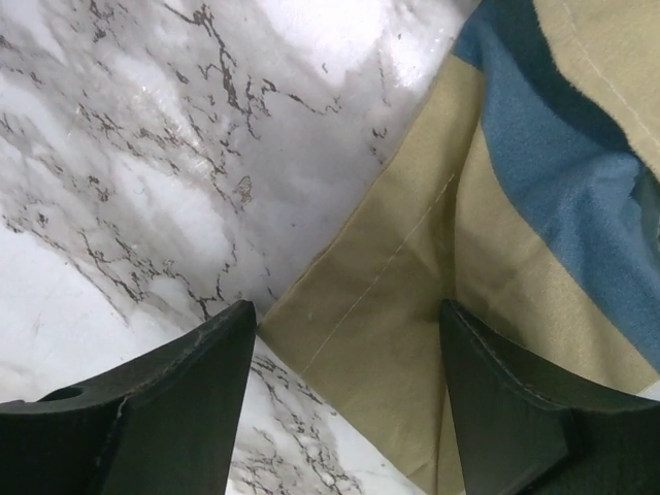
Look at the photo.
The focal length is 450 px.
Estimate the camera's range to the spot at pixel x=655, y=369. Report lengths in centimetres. 9.6 centimetres.
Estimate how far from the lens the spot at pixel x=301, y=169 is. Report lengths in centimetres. 14.0 centimetres.
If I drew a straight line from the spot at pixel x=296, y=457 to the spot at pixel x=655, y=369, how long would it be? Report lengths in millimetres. 131 millimetres.
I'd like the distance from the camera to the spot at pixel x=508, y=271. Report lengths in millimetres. 112 millimetres.
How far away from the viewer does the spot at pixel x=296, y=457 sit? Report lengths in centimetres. 17.6 centimetres.
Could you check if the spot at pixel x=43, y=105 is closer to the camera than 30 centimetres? Yes.
